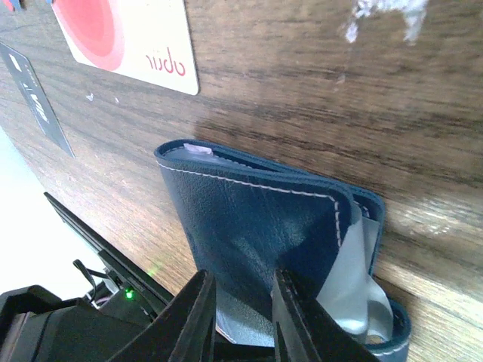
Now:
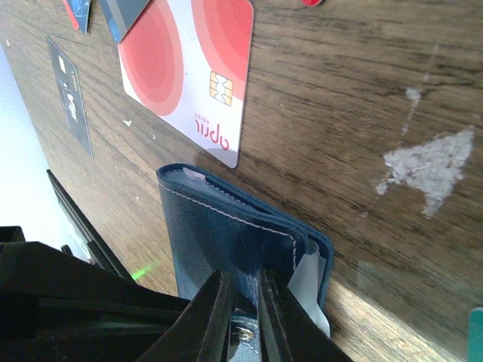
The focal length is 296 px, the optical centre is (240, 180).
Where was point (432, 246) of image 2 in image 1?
[426, 82]
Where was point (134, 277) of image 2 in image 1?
[148, 272]
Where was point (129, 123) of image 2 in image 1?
[91, 97]
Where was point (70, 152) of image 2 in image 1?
[55, 161]
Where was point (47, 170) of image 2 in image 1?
[45, 192]
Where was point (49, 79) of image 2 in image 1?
[11, 87]
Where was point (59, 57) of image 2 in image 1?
[11, 55]
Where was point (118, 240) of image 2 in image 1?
[122, 238]
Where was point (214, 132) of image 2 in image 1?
[167, 59]
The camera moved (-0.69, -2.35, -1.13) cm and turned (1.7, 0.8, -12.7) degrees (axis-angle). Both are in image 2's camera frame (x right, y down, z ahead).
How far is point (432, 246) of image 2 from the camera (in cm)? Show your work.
Match in image 1: (426, 82)
Lens distortion: small
With the camera's turn undone = (426, 82) rotated by (-1.7, -0.8, 12.7) degrees = (435, 134)
Disparity in y = 134 - 246 = -112 px
Pixels from centre = 134 - 180 = -46 px
Depth = (focal length * move down - pixels from centre * move ahead) / disparity = (296 * (-2.35) - (-46) * (-1.13)) / (-112) = (-695.6 - 51.98) / (-112) = -747.58 / (-112) = 6.7 cm
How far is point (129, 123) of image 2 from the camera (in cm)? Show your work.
Match in image 1: (91, 97)
Lens distortion: small
With the camera's turn undone = (91, 97) rotated by (-1.7, -0.8, 12.7) degrees = (108, 75)
Disparity in y = 75 - 123 = -48 px
Pixels from centre = 75 - 180 = -105 px
Depth = (focal length * move down - pixels from centre * move ahead) / disparity = (296 * (-2.35) - (-105) * (-1.13)) / (-48) = (-695.6 - 118.65) / (-48) = -814.25 / (-48) = 17.0 cm
